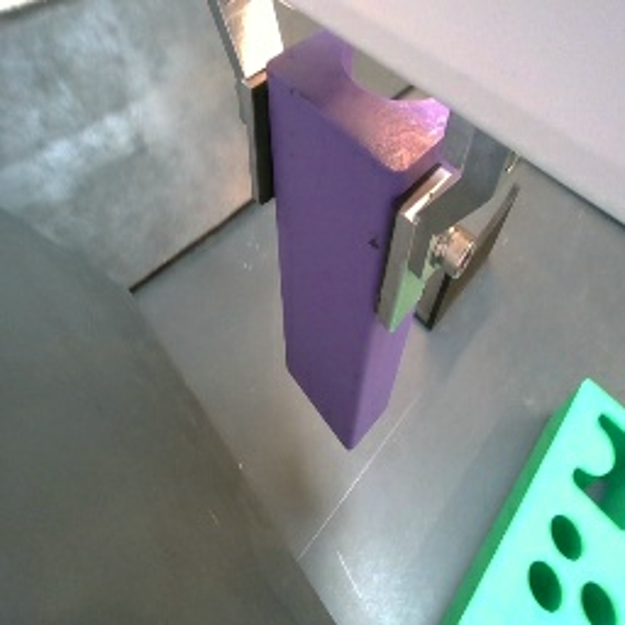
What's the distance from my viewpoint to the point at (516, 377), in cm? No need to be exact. 36 centimetres
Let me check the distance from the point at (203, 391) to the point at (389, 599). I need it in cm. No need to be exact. 19 centimetres
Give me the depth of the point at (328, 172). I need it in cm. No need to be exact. 13 centimetres
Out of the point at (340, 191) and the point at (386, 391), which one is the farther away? the point at (386, 391)
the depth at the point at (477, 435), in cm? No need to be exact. 33 centimetres
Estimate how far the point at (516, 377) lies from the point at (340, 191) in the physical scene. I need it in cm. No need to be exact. 31 centimetres
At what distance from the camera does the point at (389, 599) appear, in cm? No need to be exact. 27 centimetres
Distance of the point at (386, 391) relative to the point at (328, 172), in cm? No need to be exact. 12 centimetres
